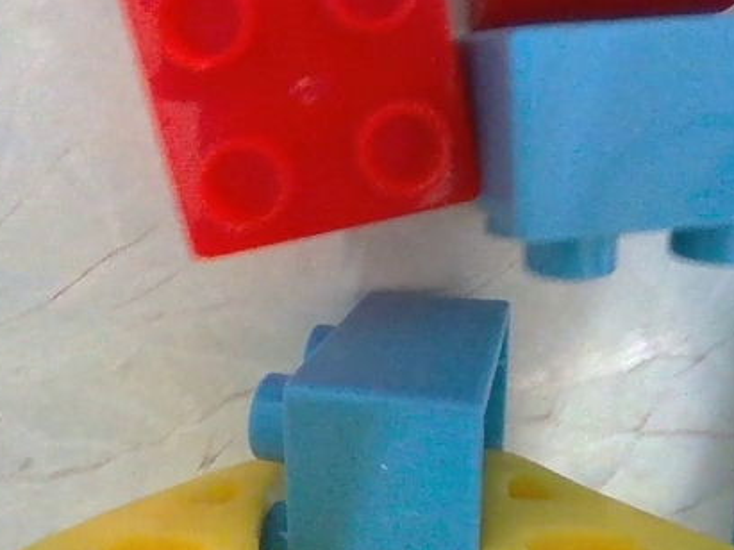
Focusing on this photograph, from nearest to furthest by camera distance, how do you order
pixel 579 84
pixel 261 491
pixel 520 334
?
pixel 579 84 → pixel 261 491 → pixel 520 334

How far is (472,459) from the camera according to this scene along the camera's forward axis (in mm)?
66

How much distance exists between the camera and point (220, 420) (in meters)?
0.100

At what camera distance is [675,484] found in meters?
0.110

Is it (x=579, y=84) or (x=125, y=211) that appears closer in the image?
(x=579, y=84)

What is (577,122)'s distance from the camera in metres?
0.061

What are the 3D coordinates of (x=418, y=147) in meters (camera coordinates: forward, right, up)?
(0.069, 0.005, 0.013)

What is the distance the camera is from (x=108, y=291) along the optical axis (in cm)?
9.4

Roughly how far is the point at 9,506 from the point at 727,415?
0.107m

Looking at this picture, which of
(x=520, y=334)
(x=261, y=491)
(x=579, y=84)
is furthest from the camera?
(x=520, y=334)

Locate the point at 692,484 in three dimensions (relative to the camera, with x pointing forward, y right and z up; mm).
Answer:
(111, 51, -33)

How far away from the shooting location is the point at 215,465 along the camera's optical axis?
4.03 inches

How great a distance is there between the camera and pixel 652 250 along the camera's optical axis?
0.099 meters

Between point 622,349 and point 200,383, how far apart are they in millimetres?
61

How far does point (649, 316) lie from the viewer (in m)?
0.102

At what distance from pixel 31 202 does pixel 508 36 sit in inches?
2.52

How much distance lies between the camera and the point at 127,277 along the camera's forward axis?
0.093 metres

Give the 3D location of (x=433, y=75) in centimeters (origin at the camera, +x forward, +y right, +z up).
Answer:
(6.8, 0.7, 2.0)

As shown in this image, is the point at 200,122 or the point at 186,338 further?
the point at 186,338

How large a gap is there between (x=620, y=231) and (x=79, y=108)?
0.065 m

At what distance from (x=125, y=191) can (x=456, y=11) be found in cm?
4.8

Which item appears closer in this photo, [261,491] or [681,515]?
[261,491]
